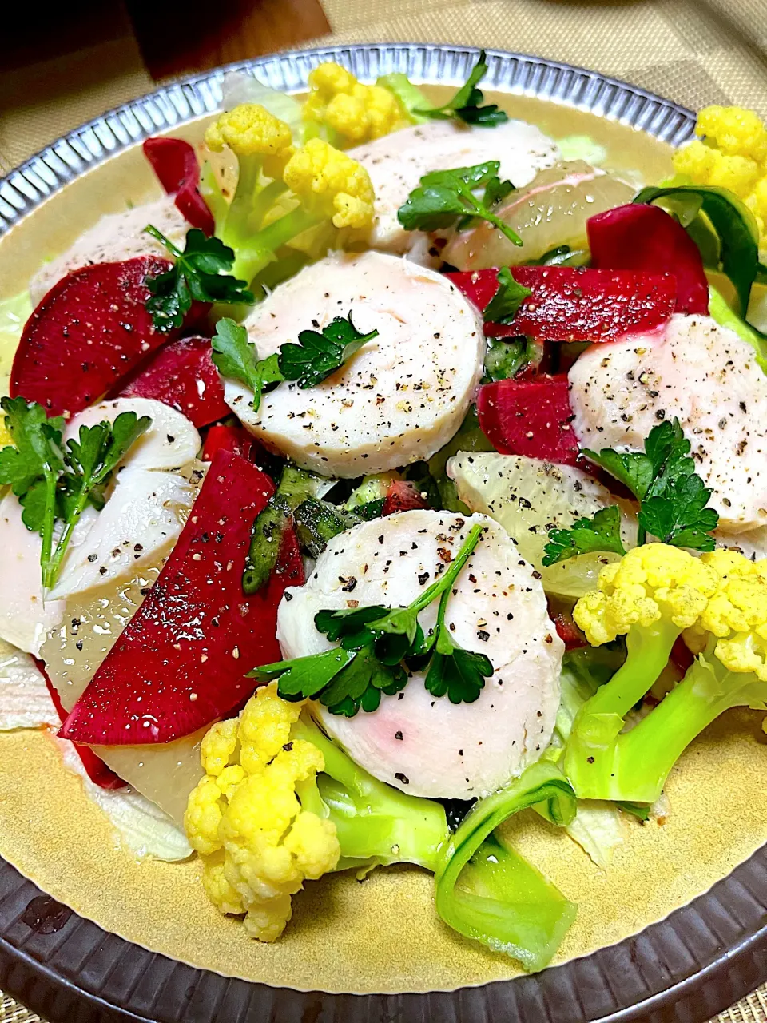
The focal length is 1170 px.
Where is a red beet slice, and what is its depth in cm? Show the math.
Position in the image: (190, 626)
Endpoints: (123, 745), (268, 477)
Size in pixels = √((268 − 123)² + (745 − 477)²) = 305 px
True size ≈ 6.6 cm
Depth = focal length × true size ÷ size in pixels = 1170 × 6.6 ÷ 305 = 25.3 cm
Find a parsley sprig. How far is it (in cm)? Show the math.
Position in the image: (383, 652)
Endpoints: (252, 676), (449, 631)
Size in pixels = √((449 − 252)² + (676 − 631)²) = 202 px
True size ≈ 4.0 cm
Depth = focal length × true size ÷ size in pixels = 1170 × 4.0 ÷ 202 = 23.2 cm
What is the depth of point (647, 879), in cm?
24.4
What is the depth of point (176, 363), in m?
0.298
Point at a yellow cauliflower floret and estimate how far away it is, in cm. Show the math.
Position in the image: (258, 815)
Endpoints: (258, 690), (262, 940)
Size in pixels = √((262 − 258)² + (940 − 690)²) = 250 px
True size ≈ 4.9 cm
Depth = focal length × true size ÷ size in pixels = 1170 × 4.9 ÷ 250 = 22.9 cm
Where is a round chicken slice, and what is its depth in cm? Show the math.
Position in the image: (474, 623)
Endpoints: (379, 519), (502, 785)
Size in pixels = √((502 − 379)² + (785 − 519)²) = 293 px
True size ≈ 6.0 cm
Depth = focal length × true size ÷ size in pixels = 1170 × 6.0 ÷ 293 = 24.0 cm
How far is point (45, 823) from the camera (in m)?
0.256
